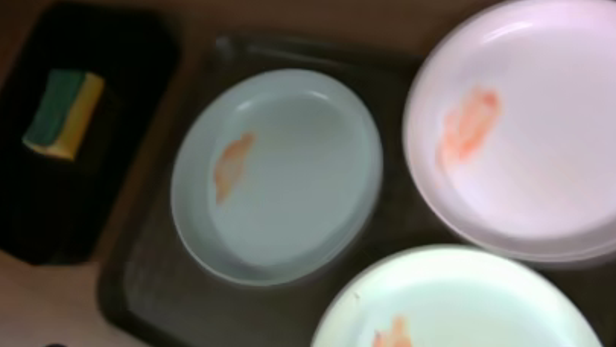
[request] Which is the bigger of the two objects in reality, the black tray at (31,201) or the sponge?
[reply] the black tray
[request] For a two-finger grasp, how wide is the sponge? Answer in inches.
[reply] ~2.1 inches
